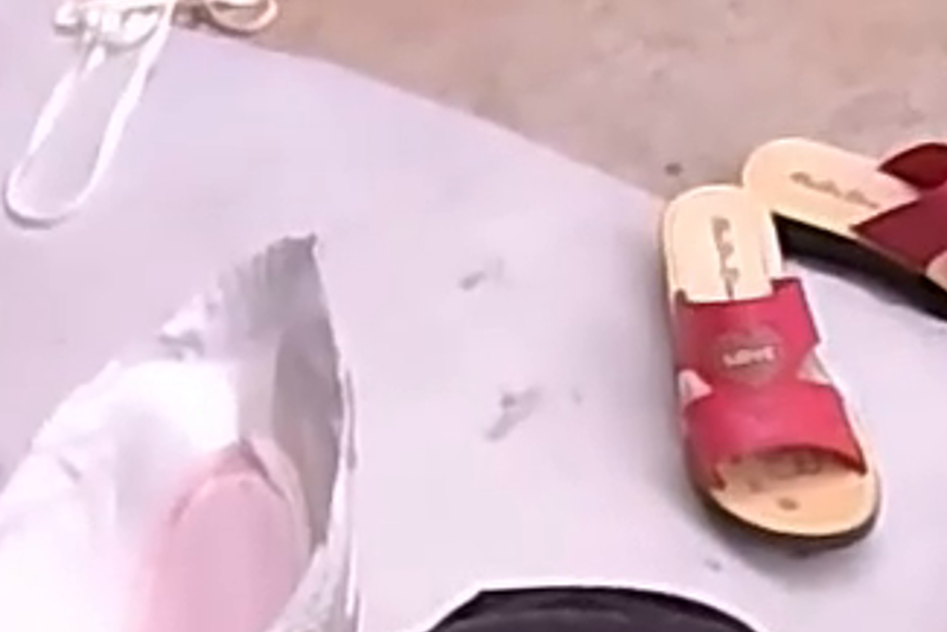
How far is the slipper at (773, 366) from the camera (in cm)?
93.1
